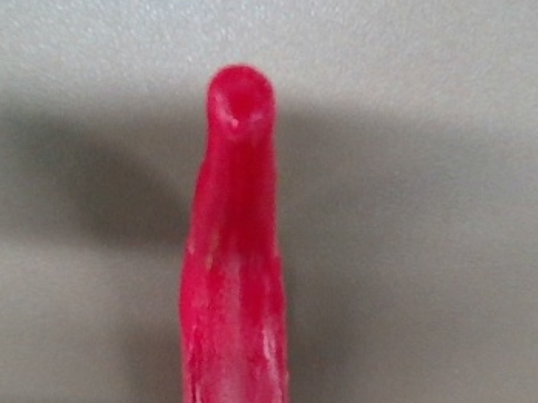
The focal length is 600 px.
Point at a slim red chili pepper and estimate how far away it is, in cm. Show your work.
Position in the image: (232, 297)
Endpoints: (182, 342), (284, 342)
Size in pixels = 284 − 182 = 102 px
Physical size ≈ 2.3 cm
Depth = focal length × physical size / size in pixels = 600 × 2.3 / 102 = 13.5 cm
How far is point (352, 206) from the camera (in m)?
0.140
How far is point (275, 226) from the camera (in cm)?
14.1
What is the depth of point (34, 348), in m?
0.140
